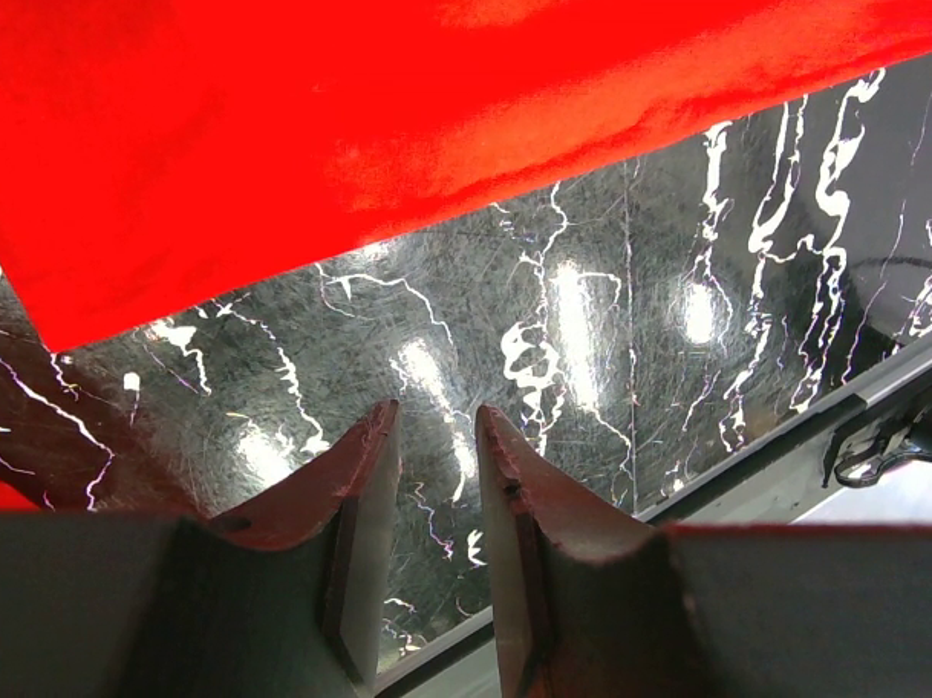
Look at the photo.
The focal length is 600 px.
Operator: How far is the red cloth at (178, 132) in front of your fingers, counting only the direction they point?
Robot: 1.9 inches.
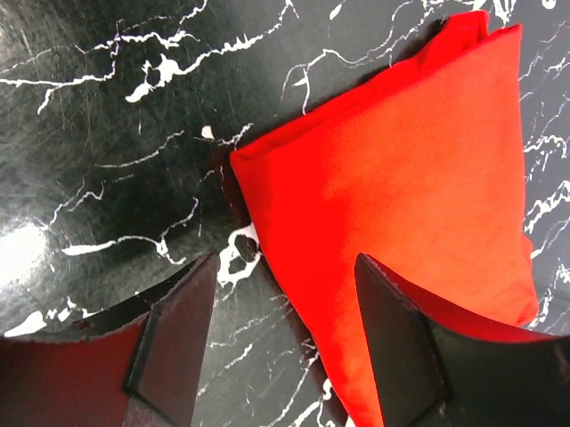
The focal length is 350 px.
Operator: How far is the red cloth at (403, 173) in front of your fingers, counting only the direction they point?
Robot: 2.4 inches.
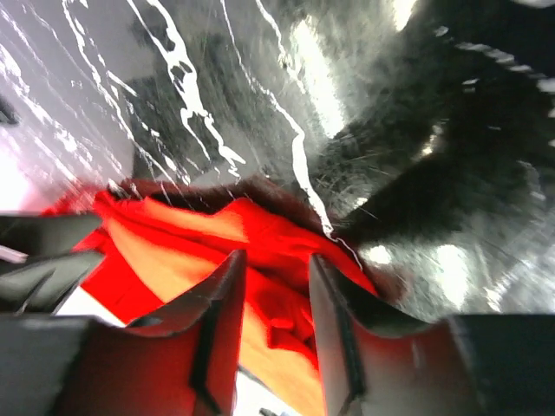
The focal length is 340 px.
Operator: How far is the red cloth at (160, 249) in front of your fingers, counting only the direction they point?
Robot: 1.6 inches.
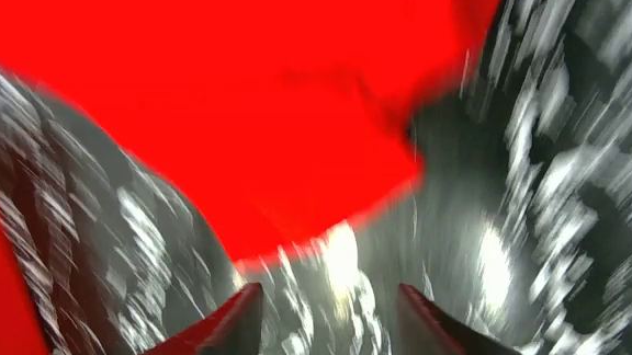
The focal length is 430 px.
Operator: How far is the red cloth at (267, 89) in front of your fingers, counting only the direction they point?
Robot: 6.1 inches.
